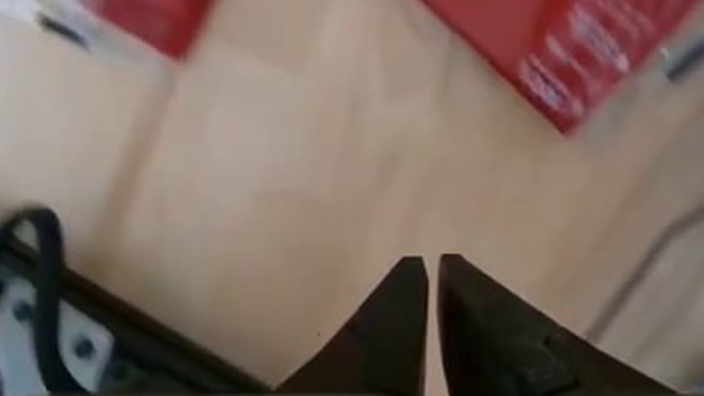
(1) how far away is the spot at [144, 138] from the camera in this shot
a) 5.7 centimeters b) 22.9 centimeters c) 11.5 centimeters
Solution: b
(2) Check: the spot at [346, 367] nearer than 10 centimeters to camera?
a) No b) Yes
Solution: b
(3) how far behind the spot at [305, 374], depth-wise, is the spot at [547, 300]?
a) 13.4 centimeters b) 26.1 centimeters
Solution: a
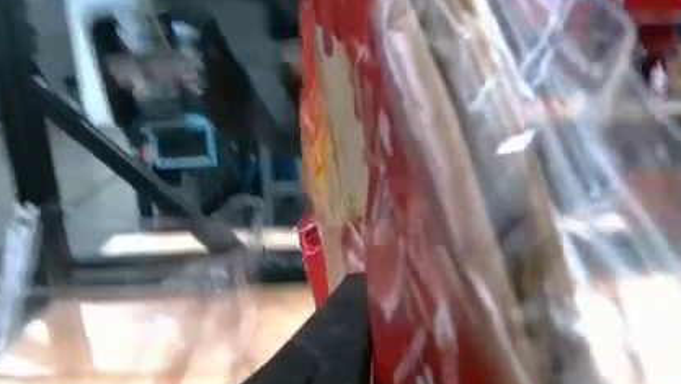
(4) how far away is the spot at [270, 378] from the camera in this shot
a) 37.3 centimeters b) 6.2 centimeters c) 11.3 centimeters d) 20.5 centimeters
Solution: b
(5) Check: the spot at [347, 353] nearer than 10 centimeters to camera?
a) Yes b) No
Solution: a
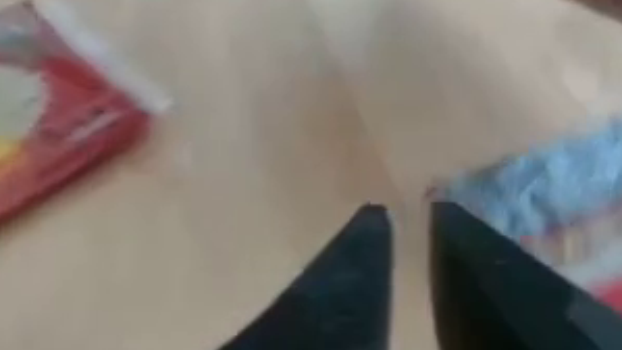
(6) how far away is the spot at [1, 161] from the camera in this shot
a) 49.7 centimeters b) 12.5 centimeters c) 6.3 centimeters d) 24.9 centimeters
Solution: d
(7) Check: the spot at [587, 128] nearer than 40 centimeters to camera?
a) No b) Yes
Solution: b
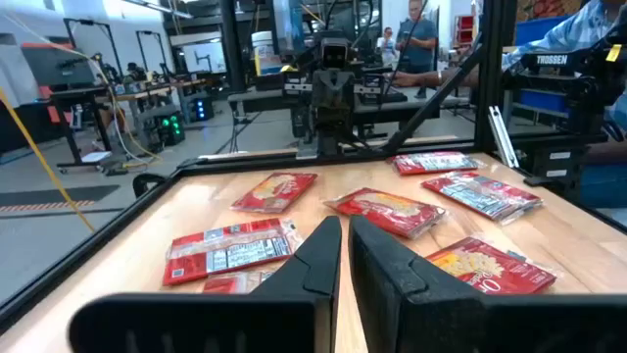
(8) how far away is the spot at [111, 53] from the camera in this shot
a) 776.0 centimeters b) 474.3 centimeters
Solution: b
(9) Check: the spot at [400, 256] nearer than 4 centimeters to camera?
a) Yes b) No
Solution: b
